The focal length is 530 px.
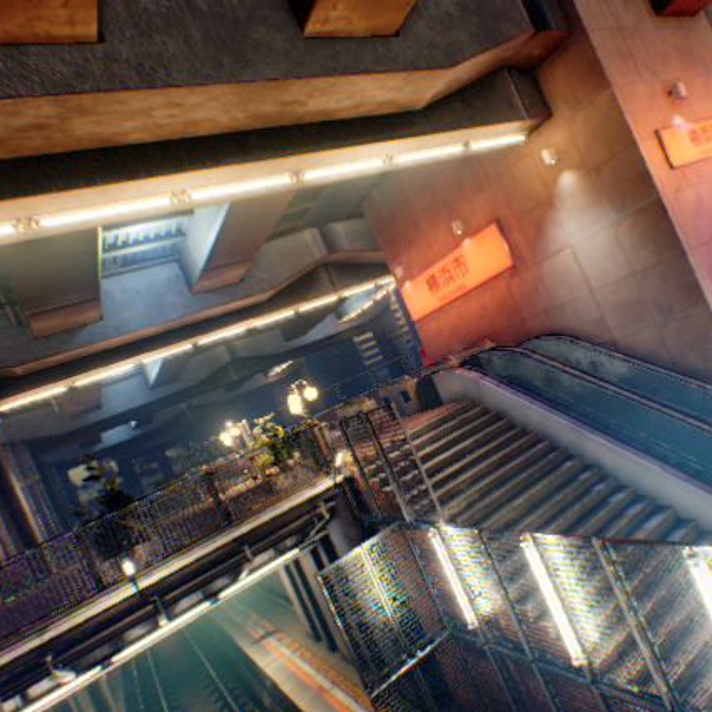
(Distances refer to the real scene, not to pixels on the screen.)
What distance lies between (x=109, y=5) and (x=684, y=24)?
1571 centimetres

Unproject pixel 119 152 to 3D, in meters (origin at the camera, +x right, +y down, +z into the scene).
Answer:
(-3.85, -3.37, 9.39)

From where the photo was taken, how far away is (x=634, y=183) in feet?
42.5

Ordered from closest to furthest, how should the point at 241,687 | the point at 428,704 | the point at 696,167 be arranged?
the point at 428,704, the point at 696,167, the point at 241,687

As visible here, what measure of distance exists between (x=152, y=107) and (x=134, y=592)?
8.79m

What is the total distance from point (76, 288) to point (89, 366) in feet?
17.7

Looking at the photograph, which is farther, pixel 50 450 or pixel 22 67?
pixel 50 450

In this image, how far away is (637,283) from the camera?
1378cm

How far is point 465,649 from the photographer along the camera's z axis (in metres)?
10.4

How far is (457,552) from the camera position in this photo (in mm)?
9352

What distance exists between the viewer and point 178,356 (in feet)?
111

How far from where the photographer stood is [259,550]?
42.0ft

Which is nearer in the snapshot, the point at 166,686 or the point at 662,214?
the point at 662,214

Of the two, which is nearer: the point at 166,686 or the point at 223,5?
the point at 223,5

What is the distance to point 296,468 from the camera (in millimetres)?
12366

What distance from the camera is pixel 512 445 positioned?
1237 centimetres

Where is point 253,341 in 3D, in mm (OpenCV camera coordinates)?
(-8259, -1172, 45679)

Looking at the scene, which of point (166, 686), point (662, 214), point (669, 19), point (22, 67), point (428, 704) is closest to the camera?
point (22, 67)

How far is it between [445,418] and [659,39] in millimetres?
12205

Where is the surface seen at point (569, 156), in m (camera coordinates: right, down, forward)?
(5.95, -5.53, 14.29)

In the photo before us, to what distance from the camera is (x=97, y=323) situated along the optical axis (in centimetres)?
2058

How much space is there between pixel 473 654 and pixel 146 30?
41.3 ft

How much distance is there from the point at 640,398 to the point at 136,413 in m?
38.1
